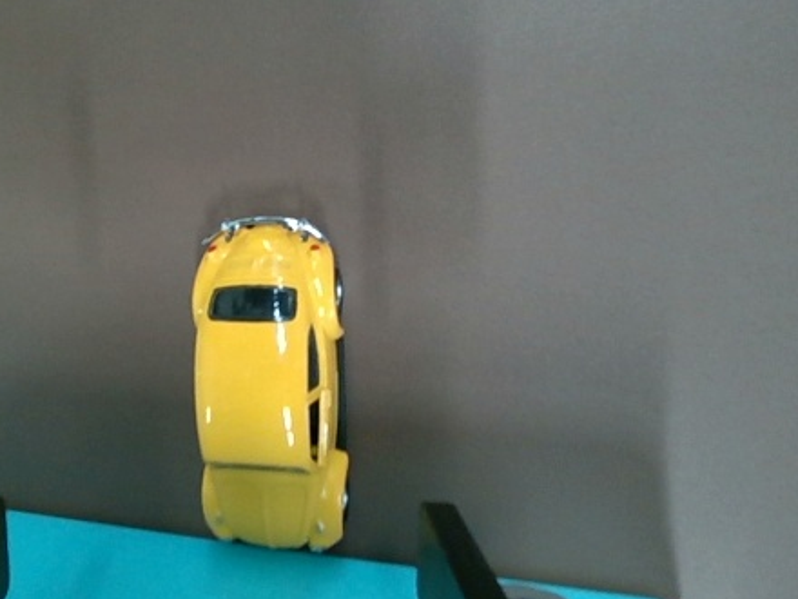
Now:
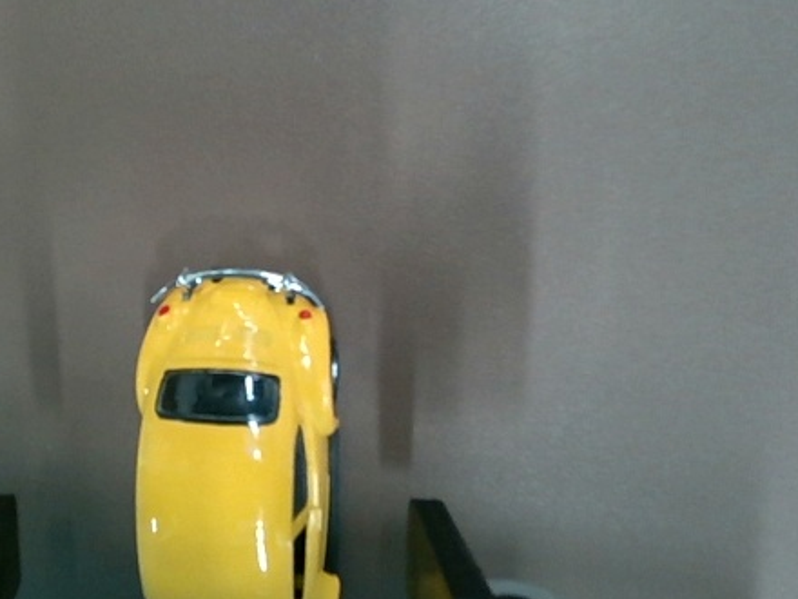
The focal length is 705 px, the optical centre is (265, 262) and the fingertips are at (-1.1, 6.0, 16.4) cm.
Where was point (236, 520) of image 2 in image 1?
[267, 390]
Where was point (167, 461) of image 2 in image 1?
[217, 350]
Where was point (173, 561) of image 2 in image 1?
[222, 420]
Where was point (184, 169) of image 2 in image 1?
[221, 143]
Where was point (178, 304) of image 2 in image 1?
[222, 244]
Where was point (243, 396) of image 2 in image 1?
[271, 302]
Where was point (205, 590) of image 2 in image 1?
[245, 440]
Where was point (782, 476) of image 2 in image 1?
[679, 362]
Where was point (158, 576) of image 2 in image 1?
[211, 433]
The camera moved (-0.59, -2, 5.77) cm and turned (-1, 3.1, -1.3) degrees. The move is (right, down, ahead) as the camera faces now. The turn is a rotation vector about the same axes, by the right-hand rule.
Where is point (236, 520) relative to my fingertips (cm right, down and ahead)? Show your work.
In image 1: (267, 390)
Lens distortion: small
Without the rotation = (267, 390) rotated by (1, -3.1, 1.3) degrees = (226, 377)
Shift in y = 377 - 520 = -143 px
Pixels from centre = 377 - 262 = 115 px
Depth = (focal length * move down - pixels from centre * move ahead) / shift = (705 * (-2) - 115 * 5.77) / (-143) = (-1410 - 663.55) / (-143) = -2073.55 / (-143) = 14.5 cm
Right of the camera = (x - centre x) * depth / focal length = (236 - 265) * 14.5 / 705 = -0.6 cm
Down from the camera = (y - centre y) * depth / focal length = (520 - 262) * 14.5 / 705 = 5.3 cm
From the fingertips = (right, down, depth) - fingertips = (-0.6, 5.3, 14.5) - (-1.1, 6.0, 16.4) = (0.5, -0.7, -1.9) cm
Would the fingertips close on that exact spot? yes
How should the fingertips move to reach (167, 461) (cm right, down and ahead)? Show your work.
In image 1: (217, 350)
Lens distortion: small
Without the rotation = (217, 350) rotated by (1, -3.1, 1.3) degrees = (177, 336)
Shift in y = 336 - 461 = -125 px
Pixels from centre = 336 - 262 = 74 px
Depth = (focal length * move down - pixels from centre * move ahead) / shift = (705 * (-2) - 74 * 5.77) / (-125) = (-1410 - 426.98) / (-125) = -1836.98 / (-125) = 14.7 cm
Right of the camera = (x - centre x) * depth / focal length = (167 - 265) * 14.7 / 705 = -2.0 cm
Down from the camera = (y - centre y) * depth / focal length = (461 - 262) * 14.7 / 705 = 4.1 cm
From the fingertips = (right, down, depth) - fingertips = (-2.0, 4.1, 14.7) - (-1.1, 6.0, 16.4) = (-0.9, -1.9, -1.7) cm
Would the fingertips close on that exact spot? no
